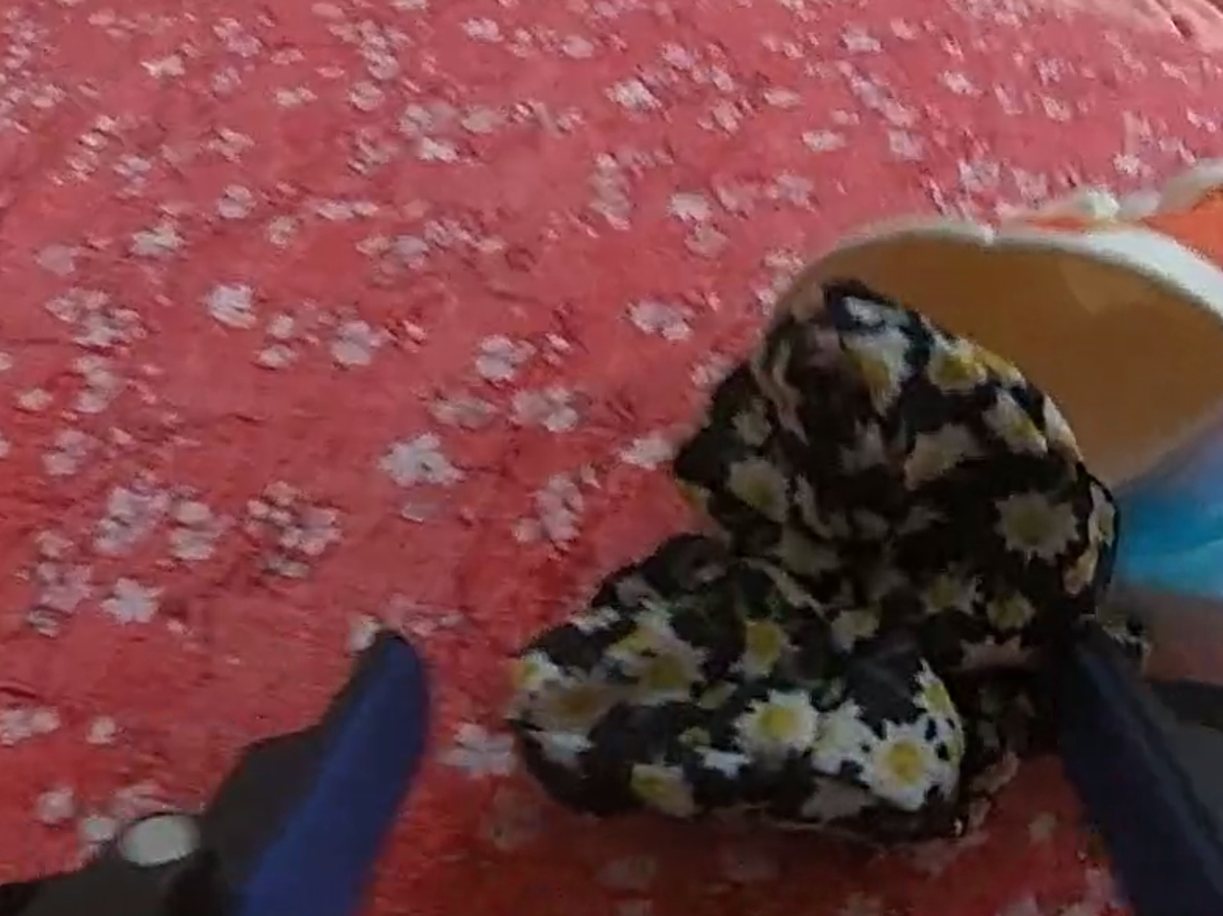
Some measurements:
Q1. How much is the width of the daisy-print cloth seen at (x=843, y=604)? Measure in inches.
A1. 2.2 in

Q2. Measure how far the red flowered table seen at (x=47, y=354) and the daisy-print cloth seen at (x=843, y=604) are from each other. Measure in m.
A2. 0.170 m

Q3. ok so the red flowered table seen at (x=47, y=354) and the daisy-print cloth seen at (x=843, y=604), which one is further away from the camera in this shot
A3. The red flowered table

